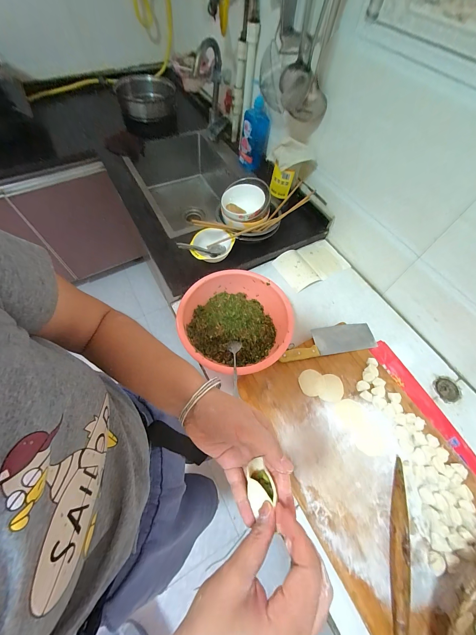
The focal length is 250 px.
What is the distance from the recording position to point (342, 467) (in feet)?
1.774

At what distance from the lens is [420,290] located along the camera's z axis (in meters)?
0.673

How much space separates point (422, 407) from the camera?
629mm

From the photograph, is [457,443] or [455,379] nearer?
[457,443]

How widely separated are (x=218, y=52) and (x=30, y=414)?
1147 mm

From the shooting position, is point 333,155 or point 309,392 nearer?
point 309,392

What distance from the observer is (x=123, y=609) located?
31.9 centimetres

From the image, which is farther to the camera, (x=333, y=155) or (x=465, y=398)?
(x=333, y=155)

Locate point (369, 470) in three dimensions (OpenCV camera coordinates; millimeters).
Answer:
(287, 334, 539)

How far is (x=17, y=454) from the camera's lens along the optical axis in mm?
177

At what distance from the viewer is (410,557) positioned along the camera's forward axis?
45.9 centimetres

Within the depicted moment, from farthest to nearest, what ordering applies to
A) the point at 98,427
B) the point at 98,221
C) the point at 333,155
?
the point at 98,221
the point at 333,155
the point at 98,427

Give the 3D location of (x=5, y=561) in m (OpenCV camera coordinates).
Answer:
(-0.154, 0.162, 0.164)

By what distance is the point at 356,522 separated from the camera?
1.640ft

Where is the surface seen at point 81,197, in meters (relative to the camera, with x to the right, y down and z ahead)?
(-0.794, -0.610, 1.253)

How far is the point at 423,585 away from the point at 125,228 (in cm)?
166.9

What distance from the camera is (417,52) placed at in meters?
0.494

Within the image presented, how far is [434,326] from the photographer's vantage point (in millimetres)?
689

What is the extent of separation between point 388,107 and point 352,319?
0.542m

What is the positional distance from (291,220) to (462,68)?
49.2cm

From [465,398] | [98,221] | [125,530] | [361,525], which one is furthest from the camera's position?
[98,221]

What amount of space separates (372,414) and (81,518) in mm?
595

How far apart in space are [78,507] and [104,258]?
1540 mm
